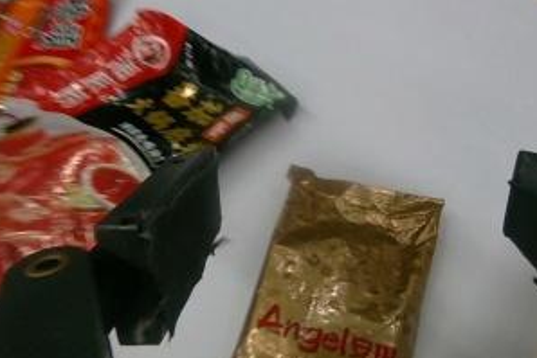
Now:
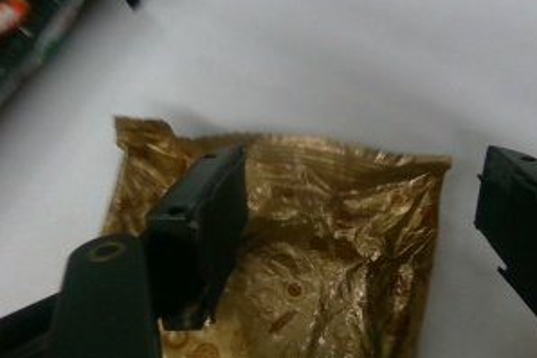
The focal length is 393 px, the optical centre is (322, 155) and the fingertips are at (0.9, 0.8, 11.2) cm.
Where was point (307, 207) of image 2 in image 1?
[373, 220]
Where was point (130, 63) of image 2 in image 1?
[282, 147]
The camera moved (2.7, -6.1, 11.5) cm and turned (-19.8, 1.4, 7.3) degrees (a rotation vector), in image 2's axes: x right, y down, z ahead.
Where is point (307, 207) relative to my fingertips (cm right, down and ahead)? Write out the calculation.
Match in image 1: (373, 220)
Lens distortion: small
Without the rotation = (373, 220) rotated by (19.8, -1.4, -7.3) degrees = (363, 77)
Disparity in y = 77 - 207 = -130 px
Pixels from centre = 77 - 155 = -78 px
Depth = (focal length × move down - pixels from centre × move ahead) / disparity = (393 × (-6.1) - (-78) × 11.5) / (-130) = (-2397.3 - (-897)) / (-130) = -1500.3 / (-130) = 11.5 cm
Right of the camera = (x - centre x) × depth / focal length = (307 - 322) × 11.5 / 393 = -0.4 cm
Down from the camera = (y - centre y) × depth / focal length = (207 - 155) × 11.5 / 393 = 1.5 cm
Offset = (right, down, depth) - fingertips = (-0.4, 1.5, 11.5) - (0.9, 0.8, 11.2) = (-1.3, 0.7, 0.3) cm
Is that point where the fingertips would close? yes
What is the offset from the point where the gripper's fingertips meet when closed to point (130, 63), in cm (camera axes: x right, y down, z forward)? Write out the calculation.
Match in image 1: (282, 147)
Lens distortion: small
Without the rotation = (282, 147) rotated by (19.8, -1.4, -7.3) degrees = (259, 11)
Disparity in x = 259 - 130 = 129 px
Pixels from centre = 259 - 322 = -63 px
Depth = (focal length × move right - pixels from centre × move ahead) / disparity = (393 × 2.7 - (-63) × 11.5) / 129 = (1061.1 - (-724.5)) / 129 = 1785.6 / 129 = 13.8 cm
Right of the camera = (x - centre x) × depth / focal length = (130 - 322) × 13.8 / 393 = -6.7 cm
Down from the camera = (y - centre y) × depth / focal length = (63 - 155) × 13.8 / 393 = -3.2 cm
Offset = (right, down, depth) - fingertips = (-6.7, -3.2, 13.8) - (0.9, 0.8, 11.2) = (-7.6, -4.0, 2.6) cm
Is that point where the fingertips would close? no
